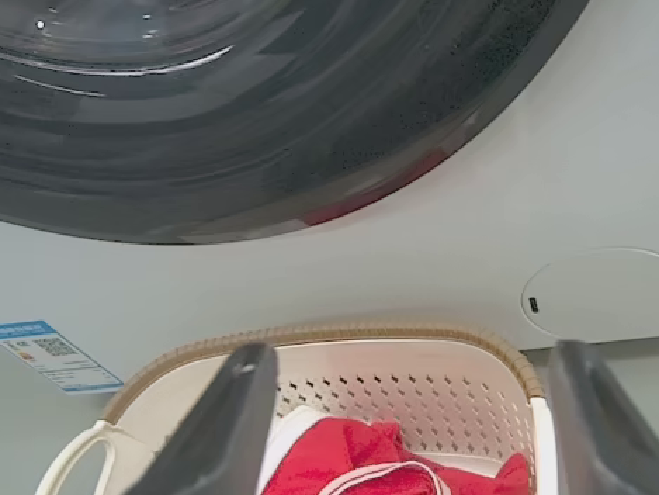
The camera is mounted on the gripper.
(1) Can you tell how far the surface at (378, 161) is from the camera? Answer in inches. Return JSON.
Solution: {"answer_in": 14.5}
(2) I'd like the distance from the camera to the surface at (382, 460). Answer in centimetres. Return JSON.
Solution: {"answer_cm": 44.8}
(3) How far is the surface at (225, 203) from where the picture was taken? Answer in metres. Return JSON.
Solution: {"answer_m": 0.403}
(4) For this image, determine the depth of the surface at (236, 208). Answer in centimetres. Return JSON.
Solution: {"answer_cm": 40.4}
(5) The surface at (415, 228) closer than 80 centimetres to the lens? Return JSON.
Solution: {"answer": true}
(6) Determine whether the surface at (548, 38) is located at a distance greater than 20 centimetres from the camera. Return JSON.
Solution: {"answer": true}
